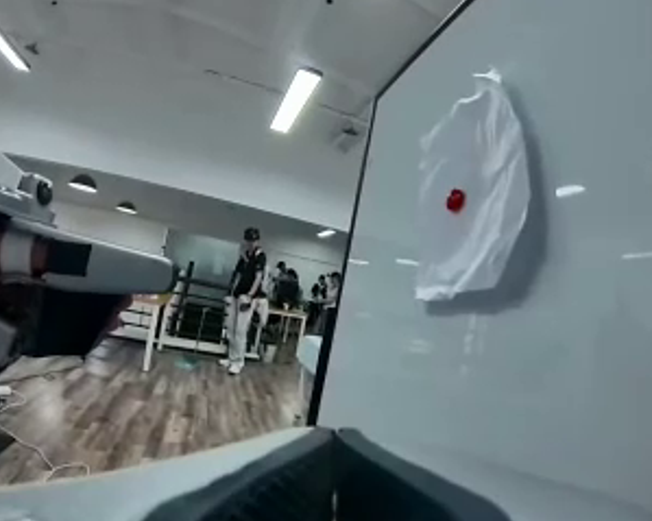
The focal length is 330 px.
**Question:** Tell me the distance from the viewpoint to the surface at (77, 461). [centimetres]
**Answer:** 143.4cm.

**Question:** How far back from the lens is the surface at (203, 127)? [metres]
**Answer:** The camera is 4.764m from the surface at (203, 127).

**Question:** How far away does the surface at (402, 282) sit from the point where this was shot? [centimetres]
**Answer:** Roughly 53.7cm.

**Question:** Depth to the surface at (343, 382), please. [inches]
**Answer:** 26.7in.

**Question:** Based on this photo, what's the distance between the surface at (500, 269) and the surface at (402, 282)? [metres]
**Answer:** roughly 0.242m

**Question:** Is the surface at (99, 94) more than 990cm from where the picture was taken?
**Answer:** no

